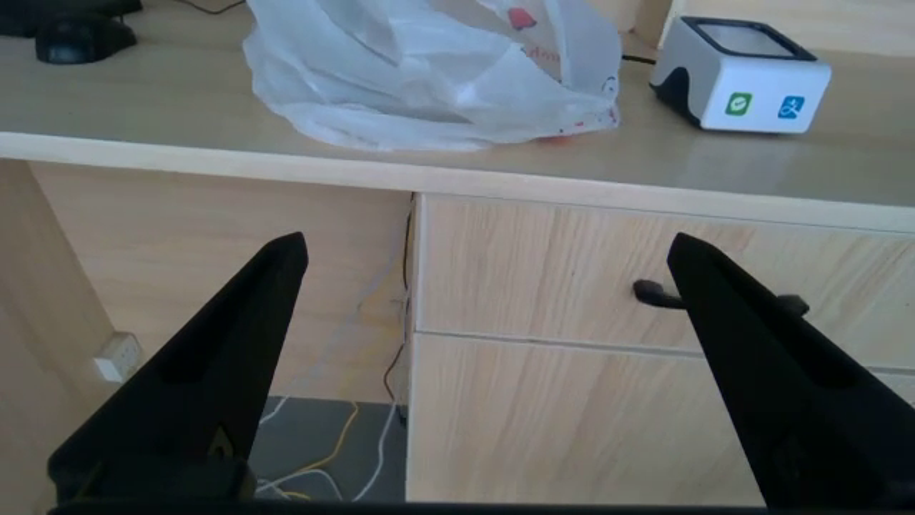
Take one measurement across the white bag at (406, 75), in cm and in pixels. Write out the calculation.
Physical span ≈ 27.1 cm
Opposite edges: (253, 75), (615, 75)
Span in pixels = 615 − 253 = 362 px
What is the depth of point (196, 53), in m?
0.449
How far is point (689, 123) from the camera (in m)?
0.392
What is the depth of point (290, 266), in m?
0.116
